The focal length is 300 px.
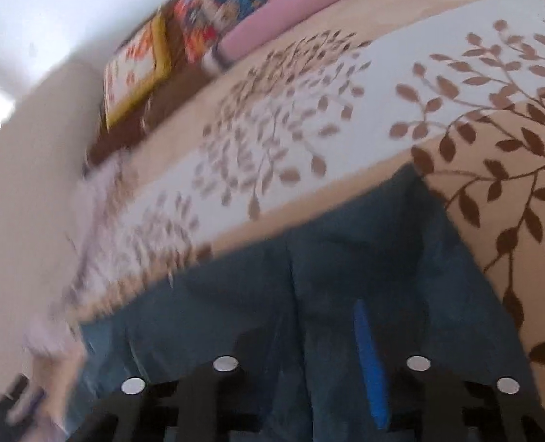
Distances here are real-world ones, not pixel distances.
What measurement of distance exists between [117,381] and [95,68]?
1.679 m

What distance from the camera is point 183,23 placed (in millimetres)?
822

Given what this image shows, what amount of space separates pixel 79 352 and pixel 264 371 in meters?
0.728

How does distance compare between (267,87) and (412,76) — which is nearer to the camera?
(412,76)

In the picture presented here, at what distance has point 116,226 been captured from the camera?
0.716m

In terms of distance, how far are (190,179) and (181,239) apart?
5.00 inches

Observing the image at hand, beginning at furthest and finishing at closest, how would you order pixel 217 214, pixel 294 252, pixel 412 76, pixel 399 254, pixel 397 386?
pixel 217 214 → pixel 412 76 → pixel 294 252 → pixel 399 254 → pixel 397 386

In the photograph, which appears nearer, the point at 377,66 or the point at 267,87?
the point at 377,66

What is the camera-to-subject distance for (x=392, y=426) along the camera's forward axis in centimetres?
5.6

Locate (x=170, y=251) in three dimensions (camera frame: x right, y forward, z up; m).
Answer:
(-0.159, 0.454, -0.045)

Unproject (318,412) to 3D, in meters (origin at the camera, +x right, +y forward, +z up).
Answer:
(0.021, 0.136, -0.101)

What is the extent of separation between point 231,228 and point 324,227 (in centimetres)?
19.8

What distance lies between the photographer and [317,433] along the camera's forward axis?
0.131 meters

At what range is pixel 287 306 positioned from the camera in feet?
0.568

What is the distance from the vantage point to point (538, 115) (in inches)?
6.54

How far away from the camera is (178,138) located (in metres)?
0.699

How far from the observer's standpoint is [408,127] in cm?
25.5

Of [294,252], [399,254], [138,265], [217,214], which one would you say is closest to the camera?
[399,254]

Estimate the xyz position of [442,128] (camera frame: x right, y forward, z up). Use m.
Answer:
(0.145, 0.228, 0.084)

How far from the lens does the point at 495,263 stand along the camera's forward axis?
0.501 ft

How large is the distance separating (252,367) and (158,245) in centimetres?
45.1

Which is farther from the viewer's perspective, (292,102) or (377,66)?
(292,102)

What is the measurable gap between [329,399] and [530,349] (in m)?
0.120
